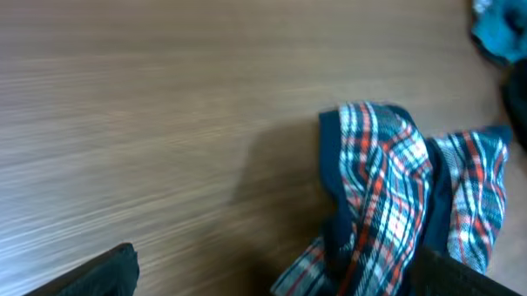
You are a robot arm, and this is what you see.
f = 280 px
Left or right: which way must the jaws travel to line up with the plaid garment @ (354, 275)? right
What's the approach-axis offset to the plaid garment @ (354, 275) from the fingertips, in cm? about 4.9 centimeters
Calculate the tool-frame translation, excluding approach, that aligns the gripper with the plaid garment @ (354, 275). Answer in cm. right 4.7 centimeters; down 6.5 centimeters
